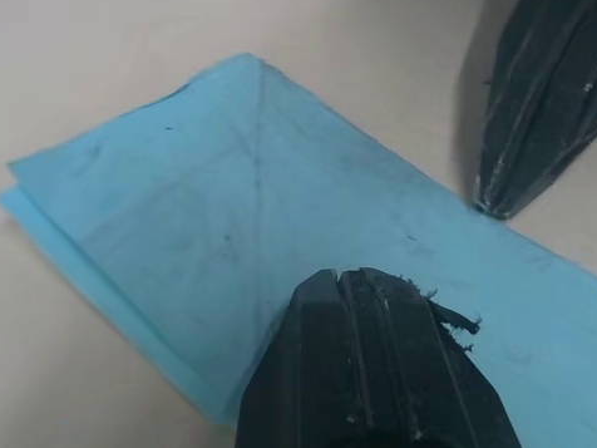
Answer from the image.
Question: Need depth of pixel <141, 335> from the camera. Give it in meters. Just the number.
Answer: 0.092

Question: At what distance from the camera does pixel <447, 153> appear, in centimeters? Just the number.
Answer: 12.3

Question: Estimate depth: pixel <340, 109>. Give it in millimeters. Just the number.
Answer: 130

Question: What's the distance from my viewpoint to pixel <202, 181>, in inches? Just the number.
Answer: 4.4

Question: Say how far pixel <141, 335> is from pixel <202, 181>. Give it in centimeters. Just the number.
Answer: 3.7

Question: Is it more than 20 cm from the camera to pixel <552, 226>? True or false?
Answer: false

